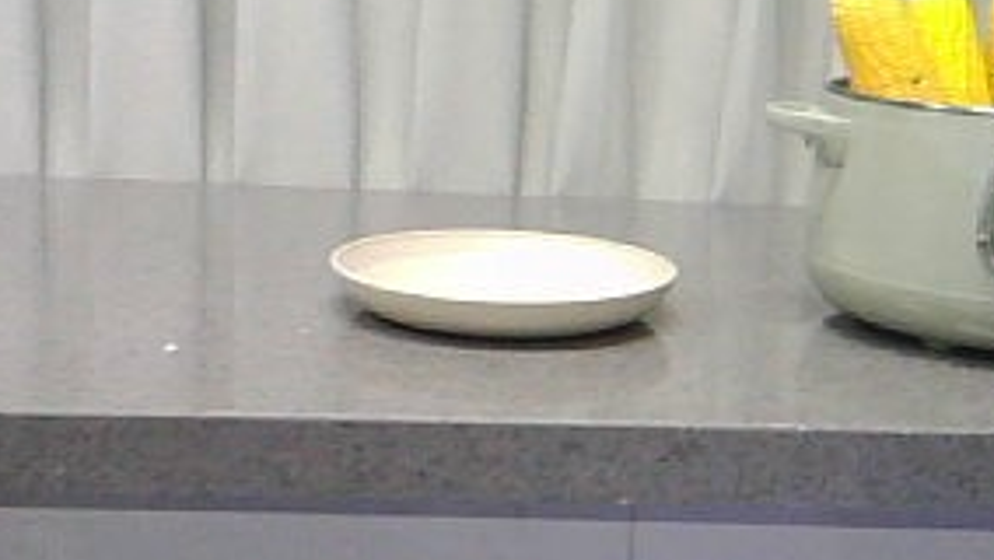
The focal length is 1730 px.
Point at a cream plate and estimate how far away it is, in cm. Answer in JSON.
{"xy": [432, 281], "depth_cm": 96.4}
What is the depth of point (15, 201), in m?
1.251
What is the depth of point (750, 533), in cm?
79.0
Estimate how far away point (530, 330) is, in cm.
88.7
